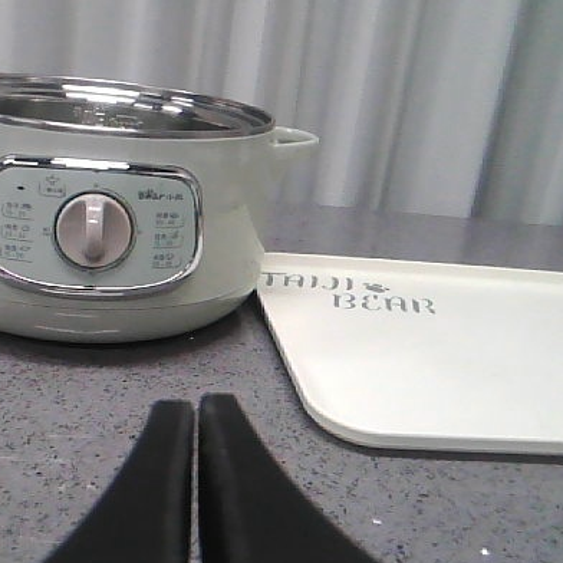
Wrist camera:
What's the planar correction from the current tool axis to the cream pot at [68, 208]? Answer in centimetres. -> left by 5.7 and down by 3.2
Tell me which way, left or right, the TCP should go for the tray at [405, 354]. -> right
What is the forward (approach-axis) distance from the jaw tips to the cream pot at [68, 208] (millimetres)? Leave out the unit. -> 241
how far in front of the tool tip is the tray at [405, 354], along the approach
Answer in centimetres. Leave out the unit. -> 28.7
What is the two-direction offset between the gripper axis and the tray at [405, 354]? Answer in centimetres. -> right by 13.7 and down by 14.0
